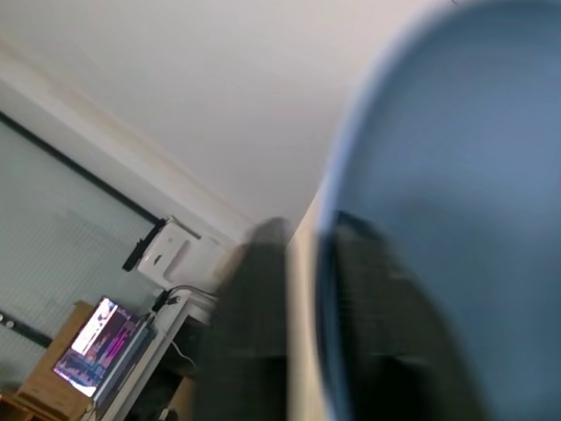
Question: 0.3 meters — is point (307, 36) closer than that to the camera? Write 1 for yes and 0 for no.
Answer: 0

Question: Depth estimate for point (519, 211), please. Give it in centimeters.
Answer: 13.9 centimeters

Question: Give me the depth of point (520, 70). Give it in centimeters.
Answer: 13.9 centimeters

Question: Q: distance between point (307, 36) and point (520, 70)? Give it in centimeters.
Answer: 74.1 centimeters

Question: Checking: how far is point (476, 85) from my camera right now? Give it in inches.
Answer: 5.2 inches

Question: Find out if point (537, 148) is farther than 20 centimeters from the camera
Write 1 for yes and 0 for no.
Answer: 0

